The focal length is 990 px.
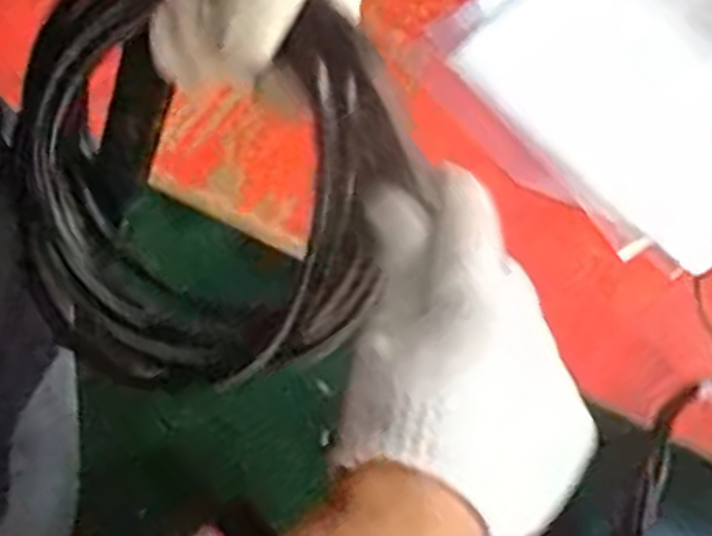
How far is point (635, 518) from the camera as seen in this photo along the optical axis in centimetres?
64.4

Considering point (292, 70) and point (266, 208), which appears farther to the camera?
point (266, 208)

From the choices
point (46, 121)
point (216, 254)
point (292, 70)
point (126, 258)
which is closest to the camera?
point (292, 70)

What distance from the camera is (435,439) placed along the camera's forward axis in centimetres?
36.5

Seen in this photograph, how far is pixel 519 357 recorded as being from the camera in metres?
0.389

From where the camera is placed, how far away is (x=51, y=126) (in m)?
0.483

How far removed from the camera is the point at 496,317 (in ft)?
1.280

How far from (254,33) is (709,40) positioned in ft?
2.048

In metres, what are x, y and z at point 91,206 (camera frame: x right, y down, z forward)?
(-0.151, -0.035, 0.552)

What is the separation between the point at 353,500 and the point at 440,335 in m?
0.071

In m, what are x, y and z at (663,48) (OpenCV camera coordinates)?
(0.279, -0.200, 0.917)

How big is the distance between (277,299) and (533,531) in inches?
16.49

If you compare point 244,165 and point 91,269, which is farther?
point 244,165

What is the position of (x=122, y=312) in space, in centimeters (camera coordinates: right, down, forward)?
(-12.5, 2.4, 52.1)

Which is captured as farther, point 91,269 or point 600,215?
point 600,215

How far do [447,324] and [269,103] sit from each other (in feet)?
1.583

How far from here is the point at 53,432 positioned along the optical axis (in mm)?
694

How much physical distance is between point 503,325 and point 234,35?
159mm

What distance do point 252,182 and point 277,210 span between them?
0.108 feet

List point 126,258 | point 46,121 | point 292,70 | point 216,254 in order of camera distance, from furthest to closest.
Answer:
point 216,254 > point 126,258 > point 46,121 > point 292,70

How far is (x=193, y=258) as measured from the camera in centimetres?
78.2

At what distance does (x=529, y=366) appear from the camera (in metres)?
0.389

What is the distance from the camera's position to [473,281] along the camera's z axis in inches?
15.48
